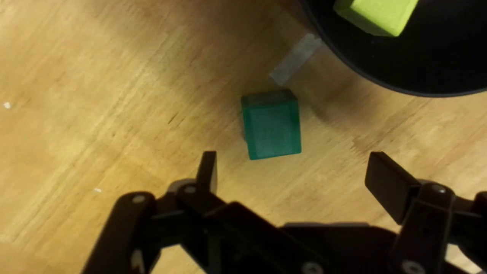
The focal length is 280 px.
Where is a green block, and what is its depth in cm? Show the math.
Position in the image: (273, 131)
Edge pixels: (267, 91), (276, 156)
Apparent size = sqrt((276 - 267)**2 + (156 - 91)**2) = 66 px
Physical size ~ 4.7 cm
Depth = focal length * physical size / apparent size = 280 * 4.7 / 66 = 19.9 cm
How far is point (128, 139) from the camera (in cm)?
21.5
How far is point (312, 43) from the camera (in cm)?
19.2
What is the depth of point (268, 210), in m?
0.250
